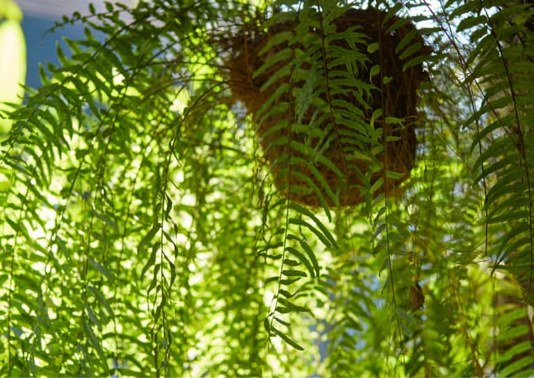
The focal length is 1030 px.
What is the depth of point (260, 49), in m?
1.564
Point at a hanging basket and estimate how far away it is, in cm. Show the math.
Position in the image: (338, 147)
Endpoints: (256, 132), (426, 76)
Size in the image = sqrt((426 - 256)**2 + (132 - 76)**2) = 179 px
True size ~ 26.0 cm
Depth = focal length * true size / size in the image = 1030 * 26.0 / 179 = 149.6 cm
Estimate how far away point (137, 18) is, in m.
1.593
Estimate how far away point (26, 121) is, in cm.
145.4
